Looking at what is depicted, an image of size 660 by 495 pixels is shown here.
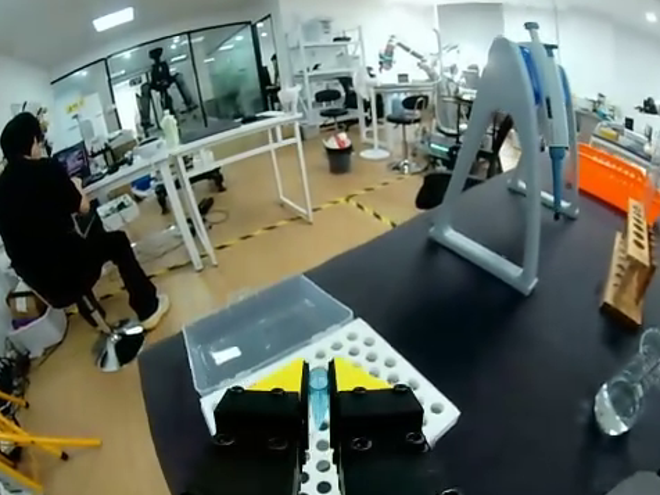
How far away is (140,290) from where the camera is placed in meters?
1.271

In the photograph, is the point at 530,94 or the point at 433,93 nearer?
the point at 530,94

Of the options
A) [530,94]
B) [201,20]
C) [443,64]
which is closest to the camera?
[530,94]

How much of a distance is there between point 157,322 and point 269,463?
5.230ft

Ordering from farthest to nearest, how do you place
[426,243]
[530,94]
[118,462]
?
[118,462], [426,243], [530,94]

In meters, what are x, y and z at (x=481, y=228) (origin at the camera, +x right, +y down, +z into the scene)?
(0.236, -0.030, 0.415)

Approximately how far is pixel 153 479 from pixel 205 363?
101.8 centimetres

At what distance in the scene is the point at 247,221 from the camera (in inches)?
85.20

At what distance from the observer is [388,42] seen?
2.317 metres

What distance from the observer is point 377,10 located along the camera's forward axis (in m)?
4.160

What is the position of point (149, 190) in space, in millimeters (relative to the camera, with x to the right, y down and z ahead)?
(-2101, -673, 2928)

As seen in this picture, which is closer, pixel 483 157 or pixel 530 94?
pixel 530 94

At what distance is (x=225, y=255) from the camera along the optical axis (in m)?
1.814

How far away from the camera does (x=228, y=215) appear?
7.497 ft

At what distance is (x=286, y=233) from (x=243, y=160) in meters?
2.037

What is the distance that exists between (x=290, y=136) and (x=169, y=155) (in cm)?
287.0

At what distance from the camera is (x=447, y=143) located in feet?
8.740

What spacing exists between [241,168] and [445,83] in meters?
2.456

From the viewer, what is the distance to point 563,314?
25.8 cm

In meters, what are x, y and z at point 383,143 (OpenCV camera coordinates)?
(0.657, -1.263, 3.395)

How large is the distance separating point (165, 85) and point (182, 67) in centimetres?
291.0

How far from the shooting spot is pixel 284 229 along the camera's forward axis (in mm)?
2002

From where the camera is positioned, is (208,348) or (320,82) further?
(320,82)
